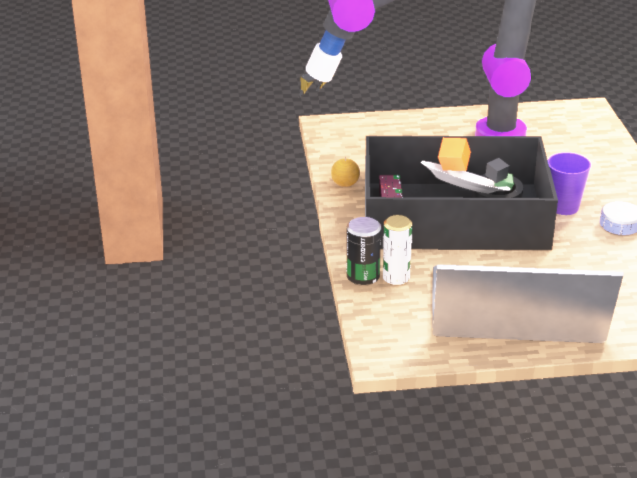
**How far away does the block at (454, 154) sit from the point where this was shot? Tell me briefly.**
Along the camera's viewing axis, the block at (454, 154) is 2.58 meters out.

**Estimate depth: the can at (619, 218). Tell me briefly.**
The distance between the lens and the can at (619, 218) is 2.54 meters.

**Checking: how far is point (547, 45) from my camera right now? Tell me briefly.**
Relative to the camera, point (547, 45) sits at a depth of 5.13 meters.

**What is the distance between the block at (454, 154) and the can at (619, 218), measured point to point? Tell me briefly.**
The Euclidean distance from the block at (454, 154) to the can at (619, 218) measures 0.36 meters.

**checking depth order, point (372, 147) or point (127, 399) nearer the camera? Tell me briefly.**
Point (372, 147) and point (127, 399) differ in depth, and the closer of them is point (372, 147).

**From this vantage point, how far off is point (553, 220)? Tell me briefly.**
From where the picture was taken, point (553, 220) is about 2.46 meters away.

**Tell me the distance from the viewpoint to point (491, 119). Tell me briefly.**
The distance from the camera to point (491, 119) is 2.84 meters.

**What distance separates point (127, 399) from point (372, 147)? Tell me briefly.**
Point (372, 147) lies at a distance from point (127, 399) of about 1.09 meters.

